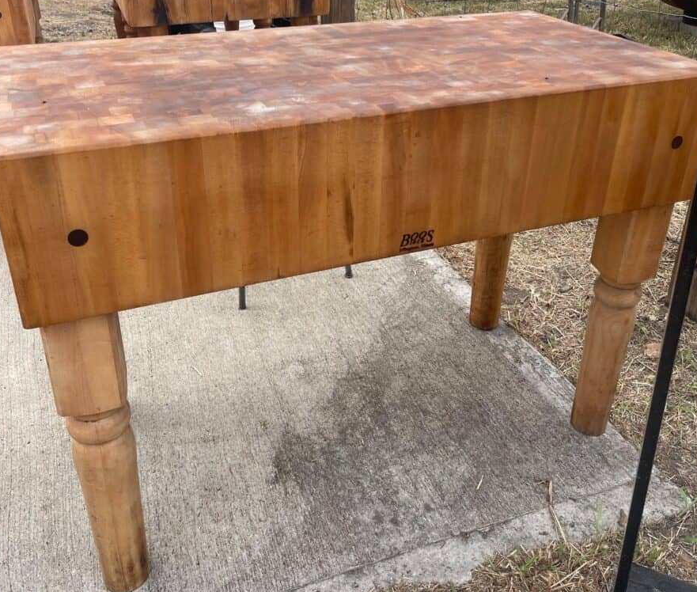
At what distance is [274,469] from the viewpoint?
1.47 metres

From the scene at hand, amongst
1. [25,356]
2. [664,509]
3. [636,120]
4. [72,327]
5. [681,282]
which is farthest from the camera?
[25,356]

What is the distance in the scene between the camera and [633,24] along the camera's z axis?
15.9 feet

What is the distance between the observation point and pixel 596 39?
141cm

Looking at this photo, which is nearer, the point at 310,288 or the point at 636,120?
the point at 636,120

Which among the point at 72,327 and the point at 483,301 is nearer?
the point at 72,327

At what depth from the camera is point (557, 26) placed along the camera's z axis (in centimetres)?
153

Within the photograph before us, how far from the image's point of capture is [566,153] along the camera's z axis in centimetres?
113

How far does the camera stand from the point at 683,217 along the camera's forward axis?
262cm

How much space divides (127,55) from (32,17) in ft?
5.75

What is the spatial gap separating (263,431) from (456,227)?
0.67 m

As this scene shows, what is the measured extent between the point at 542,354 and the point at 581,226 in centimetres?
89

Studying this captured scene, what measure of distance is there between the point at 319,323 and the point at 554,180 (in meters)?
0.91

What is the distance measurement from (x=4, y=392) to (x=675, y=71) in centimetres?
145

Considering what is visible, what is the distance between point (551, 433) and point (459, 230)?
24.9 inches

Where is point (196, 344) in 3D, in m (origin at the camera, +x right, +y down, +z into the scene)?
(-0.36, 0.12, 1.86)

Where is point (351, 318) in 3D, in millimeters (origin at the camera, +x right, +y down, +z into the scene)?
(8, 57, 1968)

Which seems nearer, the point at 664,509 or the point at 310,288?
the point at 664,509

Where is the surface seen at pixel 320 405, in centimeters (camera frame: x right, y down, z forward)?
(-6, 23, 165)

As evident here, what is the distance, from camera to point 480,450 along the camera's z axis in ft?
5.00

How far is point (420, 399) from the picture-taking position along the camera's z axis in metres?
1.67

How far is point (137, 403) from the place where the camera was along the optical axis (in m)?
1.65

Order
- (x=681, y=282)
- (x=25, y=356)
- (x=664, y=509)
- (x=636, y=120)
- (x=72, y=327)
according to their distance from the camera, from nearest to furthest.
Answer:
(x=681, y=282) → (x=72, y=327) → (x=636, y=120) → (x=664, y=509) → (x=25, y=356)
